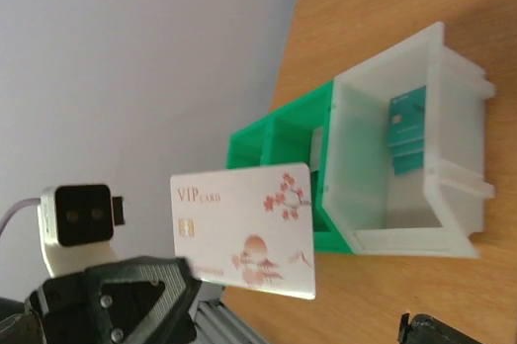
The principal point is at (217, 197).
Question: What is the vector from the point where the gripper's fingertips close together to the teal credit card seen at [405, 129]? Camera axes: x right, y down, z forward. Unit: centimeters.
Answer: (18.8, -10.3, 29.2)

